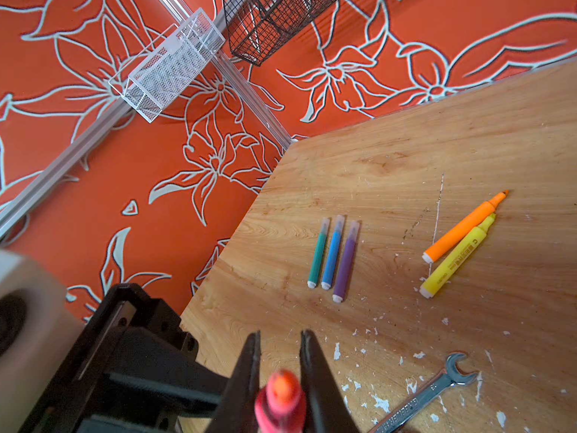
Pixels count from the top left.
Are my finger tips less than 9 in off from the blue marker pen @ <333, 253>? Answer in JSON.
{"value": false}

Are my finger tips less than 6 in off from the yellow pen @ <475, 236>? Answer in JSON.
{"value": false}

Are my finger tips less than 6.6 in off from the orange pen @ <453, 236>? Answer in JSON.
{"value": false}

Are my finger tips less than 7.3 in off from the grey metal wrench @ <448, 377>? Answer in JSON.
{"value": false}

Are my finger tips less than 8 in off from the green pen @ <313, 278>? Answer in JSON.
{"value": false}

